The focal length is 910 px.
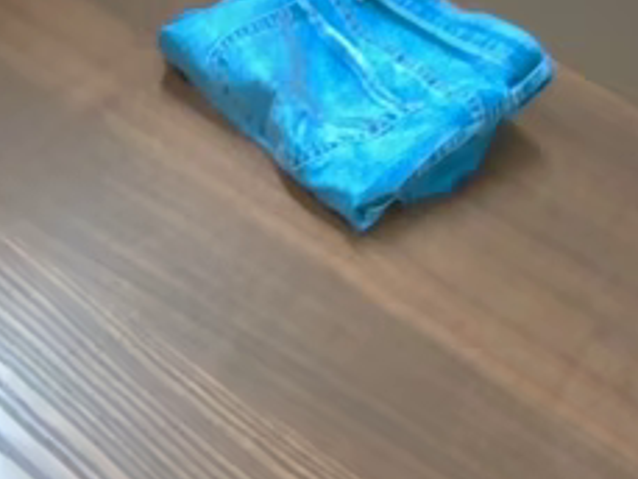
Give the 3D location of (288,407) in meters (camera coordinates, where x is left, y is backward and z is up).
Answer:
(0.018, -0.511, -0.097)

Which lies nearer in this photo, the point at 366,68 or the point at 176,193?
the point at 176,193

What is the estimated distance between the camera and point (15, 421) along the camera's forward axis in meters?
0.460

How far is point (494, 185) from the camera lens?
697mm

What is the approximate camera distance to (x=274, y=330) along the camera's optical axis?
0.546 metres

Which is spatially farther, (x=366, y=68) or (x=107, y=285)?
(x=366, y=68)

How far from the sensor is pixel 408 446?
20.29 inches

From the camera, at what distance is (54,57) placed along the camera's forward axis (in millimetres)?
661

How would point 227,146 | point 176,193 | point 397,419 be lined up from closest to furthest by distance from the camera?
point 397,419, point 176,193, point 227,146

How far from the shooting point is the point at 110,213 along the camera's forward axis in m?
0.575

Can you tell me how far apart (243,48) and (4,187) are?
190mm

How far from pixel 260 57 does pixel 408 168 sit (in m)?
0.129

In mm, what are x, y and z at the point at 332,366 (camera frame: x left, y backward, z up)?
(-8, -540, -77)

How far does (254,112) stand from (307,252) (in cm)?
10.7

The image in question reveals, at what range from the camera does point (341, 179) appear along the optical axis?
1.976ft

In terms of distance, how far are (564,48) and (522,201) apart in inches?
8.50

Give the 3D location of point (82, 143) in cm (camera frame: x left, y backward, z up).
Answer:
(16.0, -60.9, 6.4)

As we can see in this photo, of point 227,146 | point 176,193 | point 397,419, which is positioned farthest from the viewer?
point 227,146

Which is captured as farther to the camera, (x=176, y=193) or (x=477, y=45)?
(x=477, y=45)

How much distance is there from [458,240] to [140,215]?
22.2 cm

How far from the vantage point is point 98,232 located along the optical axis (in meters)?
0.560

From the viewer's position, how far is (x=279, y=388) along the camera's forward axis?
51.8cm

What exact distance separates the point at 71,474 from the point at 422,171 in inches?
12.21
